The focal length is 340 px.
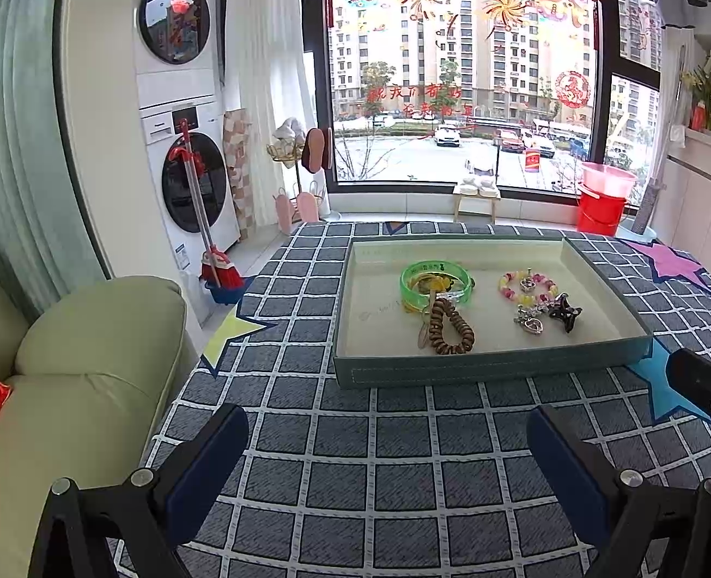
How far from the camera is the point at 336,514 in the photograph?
16.9cm

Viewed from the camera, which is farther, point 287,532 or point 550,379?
point 550,379

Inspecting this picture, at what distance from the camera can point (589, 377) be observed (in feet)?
0.76

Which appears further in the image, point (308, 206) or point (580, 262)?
point (308, 206)

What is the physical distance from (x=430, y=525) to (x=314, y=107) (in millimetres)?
2090

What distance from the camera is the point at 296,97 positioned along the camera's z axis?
1.73m

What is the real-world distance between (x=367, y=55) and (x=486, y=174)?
41.32 inches

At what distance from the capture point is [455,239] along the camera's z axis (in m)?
0.40

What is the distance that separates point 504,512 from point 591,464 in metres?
0.14

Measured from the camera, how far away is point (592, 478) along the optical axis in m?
0.05

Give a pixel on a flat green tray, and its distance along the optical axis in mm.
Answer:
(486, 367), 234 mm

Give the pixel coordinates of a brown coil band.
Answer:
(448, 328)

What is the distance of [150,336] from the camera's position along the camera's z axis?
0.47 meters

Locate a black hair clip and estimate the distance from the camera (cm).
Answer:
[566,312], 28.2 cm

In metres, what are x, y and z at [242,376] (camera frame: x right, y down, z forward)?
(-0.100, 0.075, 0.275)

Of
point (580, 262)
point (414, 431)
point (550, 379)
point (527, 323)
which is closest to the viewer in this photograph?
point (414, 431)

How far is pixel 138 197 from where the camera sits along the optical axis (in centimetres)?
82.4

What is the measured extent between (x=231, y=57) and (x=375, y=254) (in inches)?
77.13

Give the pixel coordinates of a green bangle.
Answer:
(435,283)

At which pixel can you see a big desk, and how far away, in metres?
(384,482), 0.185 metres

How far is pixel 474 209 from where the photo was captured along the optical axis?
1.87 m

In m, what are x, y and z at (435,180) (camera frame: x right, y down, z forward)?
(0.499, -0.702, 2.028)

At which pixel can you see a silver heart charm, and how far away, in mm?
(530, 320), 291 mm
